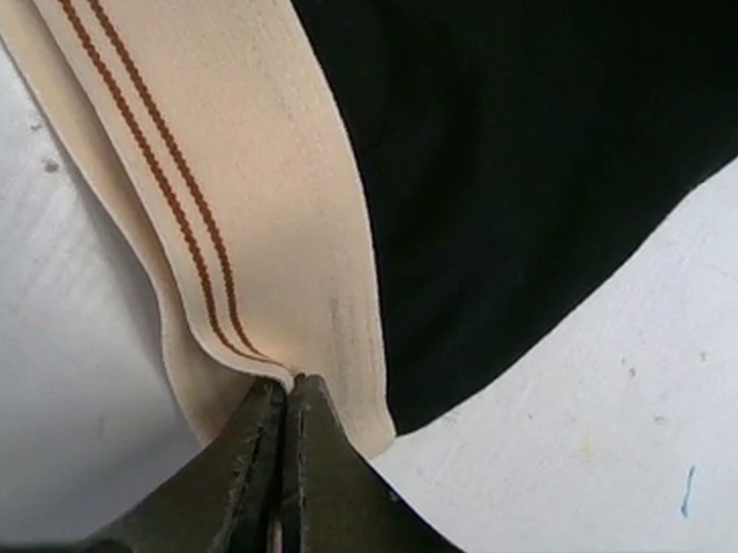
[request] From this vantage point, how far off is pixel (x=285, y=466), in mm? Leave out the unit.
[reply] 102
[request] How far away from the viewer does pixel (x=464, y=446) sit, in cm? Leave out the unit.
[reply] 18.5
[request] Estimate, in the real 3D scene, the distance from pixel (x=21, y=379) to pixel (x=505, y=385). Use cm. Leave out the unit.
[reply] 11.0
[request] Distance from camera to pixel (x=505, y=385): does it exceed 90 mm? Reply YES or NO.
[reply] YES
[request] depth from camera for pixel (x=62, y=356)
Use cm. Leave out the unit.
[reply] 12.7
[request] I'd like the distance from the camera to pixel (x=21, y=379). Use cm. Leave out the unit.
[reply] 12.4
